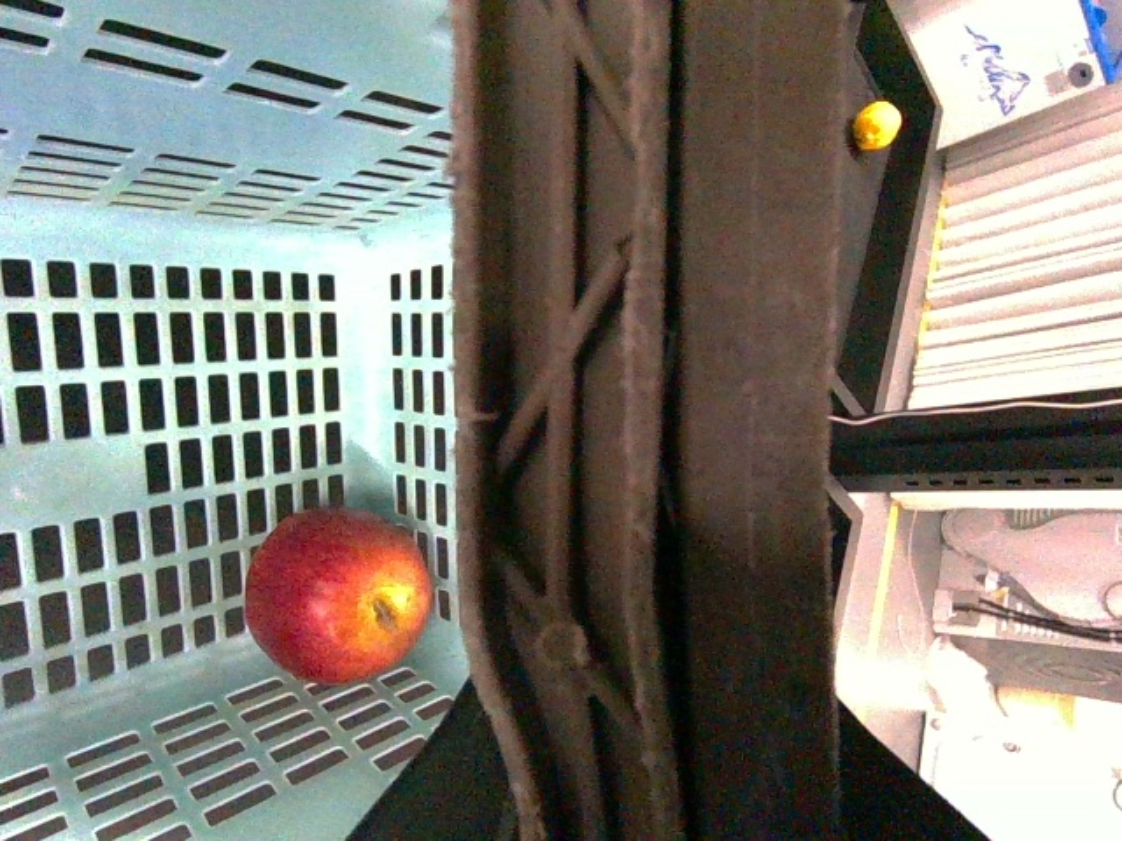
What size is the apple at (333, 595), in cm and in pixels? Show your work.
Physical size ≈ 7.6 cm
Endpoints: (246, 595), (432, 595)
Size in the image = 432 − 246 = 186 px
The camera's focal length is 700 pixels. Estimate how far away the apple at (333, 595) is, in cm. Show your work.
Depth = focal length × physical size ÷ size in the image = 700 × 7.6 ÷ 186 = 28.6 cm
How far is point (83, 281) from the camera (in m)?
0.255
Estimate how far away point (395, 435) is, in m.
0.331
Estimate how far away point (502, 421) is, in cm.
7.4
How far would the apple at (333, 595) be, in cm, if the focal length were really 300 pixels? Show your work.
Depth = focal length × physical size ÷ size in the image = 300 × 7.6 ÷ 186 = 12.3 cm
